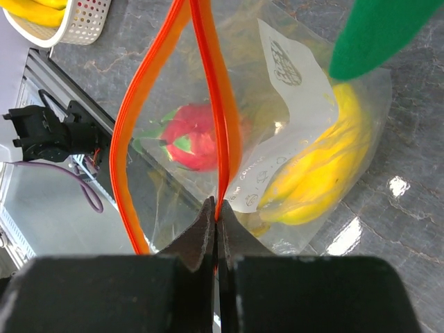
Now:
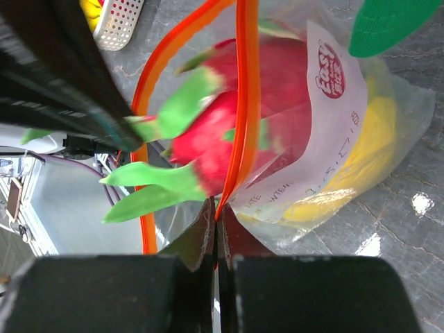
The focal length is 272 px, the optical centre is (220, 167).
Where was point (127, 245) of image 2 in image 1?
[110, 247]
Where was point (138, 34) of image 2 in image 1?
[109, 27]
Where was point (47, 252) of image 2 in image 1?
[25, 256]
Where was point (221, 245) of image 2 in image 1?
on the gripper
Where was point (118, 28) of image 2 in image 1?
[88, 21]
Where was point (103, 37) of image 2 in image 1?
[71, 31]
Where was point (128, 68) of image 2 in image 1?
[101, 63]
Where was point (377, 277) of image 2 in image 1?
on the gripper
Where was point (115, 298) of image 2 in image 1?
on the gripper
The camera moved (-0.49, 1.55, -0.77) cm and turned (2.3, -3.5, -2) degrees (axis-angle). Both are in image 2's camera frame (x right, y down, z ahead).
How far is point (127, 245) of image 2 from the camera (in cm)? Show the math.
In image 1: (110, 247)
Lens distortion: small
With the camera's turn undone = (110, 247) rotated by (-2.3, 3.5, 2) degrees = (125, 253)
Disparity in y = 253 - 245 = 8 px, too small to triangulate
Depth by eye ~ 58.6 cm
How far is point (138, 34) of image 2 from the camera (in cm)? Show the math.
In image 1: (109, 27)
Lens distortion: small
With the camera's turn undone = (109, 27) rotated by (-2.3, 3.5, 2) degrees = (134, 40)
Disparity in y = 40 - 34 = 6 px, too small to triangulate
Depth by eye ~ 53.7 cm
